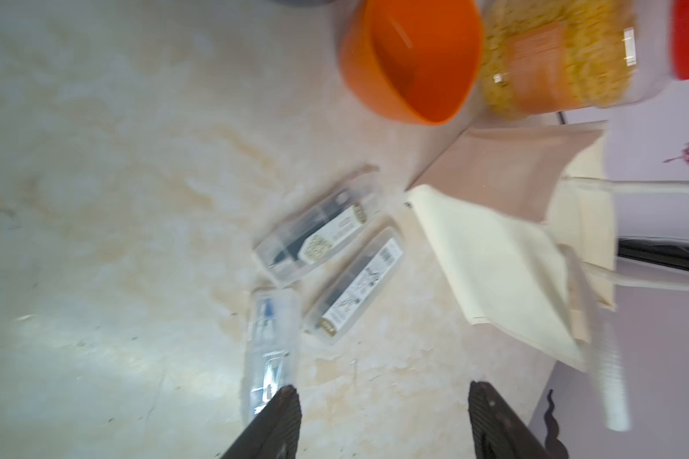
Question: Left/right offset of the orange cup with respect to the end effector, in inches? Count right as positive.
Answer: +1.2

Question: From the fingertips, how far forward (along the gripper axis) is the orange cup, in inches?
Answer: 11.1

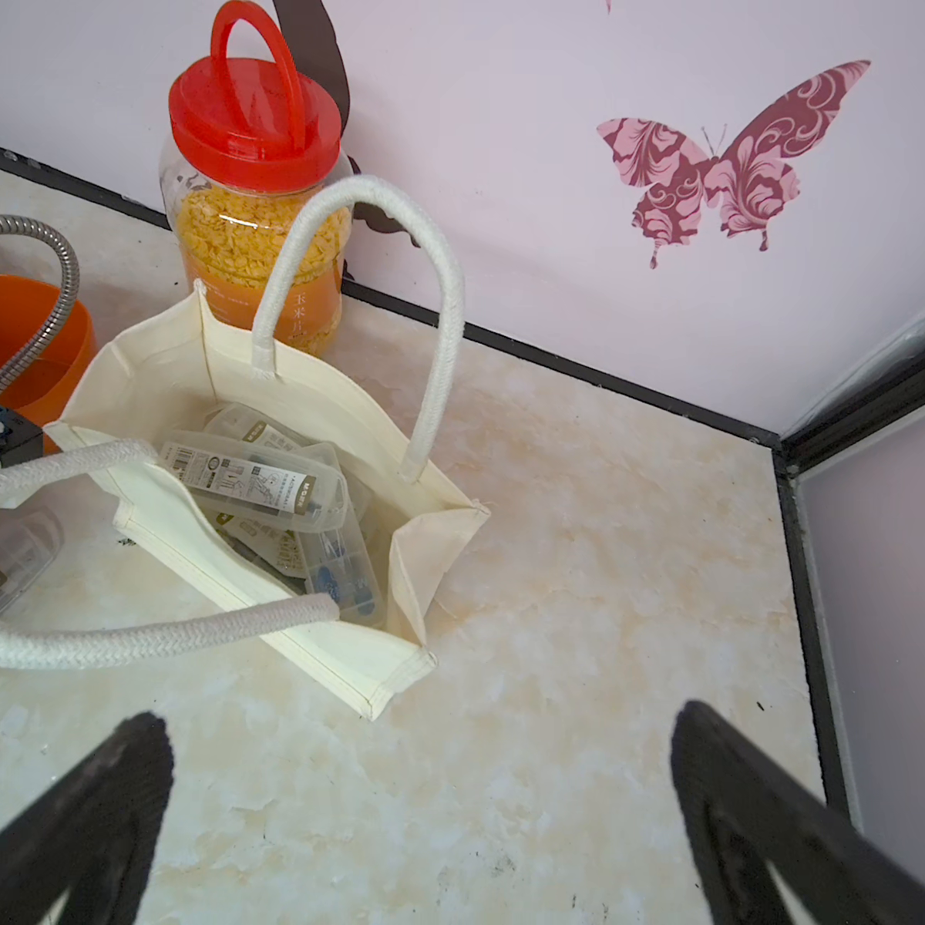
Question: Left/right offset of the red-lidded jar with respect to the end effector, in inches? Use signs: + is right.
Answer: -4.2

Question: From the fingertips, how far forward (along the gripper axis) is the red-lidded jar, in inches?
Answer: 11.7

